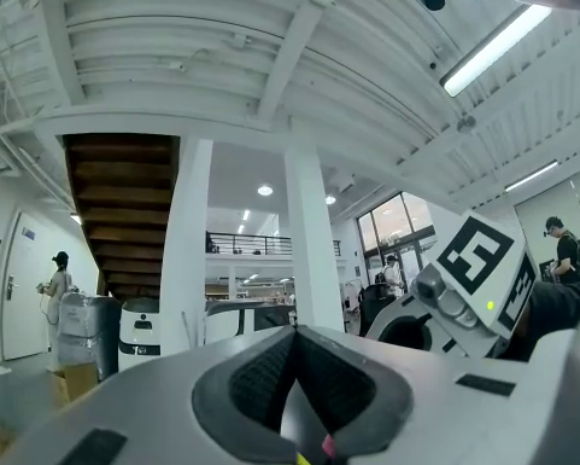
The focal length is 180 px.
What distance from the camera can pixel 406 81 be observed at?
3.797 feet

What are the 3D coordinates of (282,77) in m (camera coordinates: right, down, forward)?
(-0.054, -1.086, 1.060)

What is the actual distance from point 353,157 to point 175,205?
1.723 m

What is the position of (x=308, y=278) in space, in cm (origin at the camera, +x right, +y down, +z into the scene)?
(11.4, 28.8, 111.8)

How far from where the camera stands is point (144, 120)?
109.2 centimetres

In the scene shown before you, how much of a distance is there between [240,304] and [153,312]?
34.43 inches

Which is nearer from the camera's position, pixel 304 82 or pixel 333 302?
pixel 333 302

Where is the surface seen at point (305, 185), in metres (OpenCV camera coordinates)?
(0.117, -0.353, 1.336)

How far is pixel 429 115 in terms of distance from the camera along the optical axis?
144.8 centimetres

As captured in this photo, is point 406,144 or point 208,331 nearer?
point 208,331

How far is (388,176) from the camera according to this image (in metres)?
2.116

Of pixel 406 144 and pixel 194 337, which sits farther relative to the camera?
pixel 406 144

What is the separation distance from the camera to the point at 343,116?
5.179 ft

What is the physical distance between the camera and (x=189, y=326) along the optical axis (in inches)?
46.18

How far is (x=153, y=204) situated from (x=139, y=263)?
103.6 centimetres

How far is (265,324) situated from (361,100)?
2.102m

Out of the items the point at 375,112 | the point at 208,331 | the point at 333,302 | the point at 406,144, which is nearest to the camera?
the point at 333,302

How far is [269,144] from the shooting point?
5.130 feet

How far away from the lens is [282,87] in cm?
113.0

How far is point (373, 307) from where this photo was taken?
1.859 meters

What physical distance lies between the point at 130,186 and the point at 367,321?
3.070m

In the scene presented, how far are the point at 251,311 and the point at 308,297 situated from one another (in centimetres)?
51.0

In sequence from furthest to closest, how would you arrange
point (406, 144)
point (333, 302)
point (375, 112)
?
point (406, 144)
point (375, 112)
point (333, 302)
